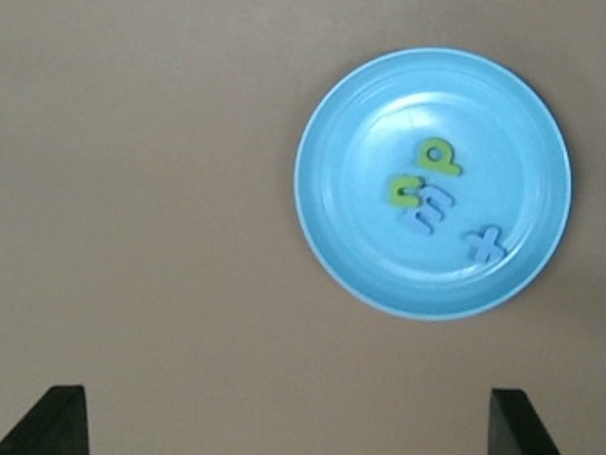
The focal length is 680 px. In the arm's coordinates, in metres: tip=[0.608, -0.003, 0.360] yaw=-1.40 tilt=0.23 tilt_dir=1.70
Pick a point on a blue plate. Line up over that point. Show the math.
Blue plate: pixel (359, 250)
Where the gripper would land: (425, 213)
Error right in the picture ≈ -0.052 m
Error up in the picture ≈ -0.030 m
Picture right, in the arm's axes = (cos(yaw), sin(yaw)) = (cos(-1.40), sin(-1.40)) = (0.170, -0.985)
Picture up, in the arm's axes = (-sin(yaw), cos(yaw)) = (0.985, 0.170)
Move = error right × picture right + error up × picture up = -0.052 × (0.170, -0.985) + (-0.030) × (0.985, 0.170) = (-0.038, 0.046) m
New position = tip + move = (0.608, -0.003) + (-0.038, 0.046) = (0.570, 0.043) m
Distance to move = √((-0.038)² + 0.046²) = 0.060 m
Lined up already (within 0.02 m)? 0.060 ≥ 0.02, so no
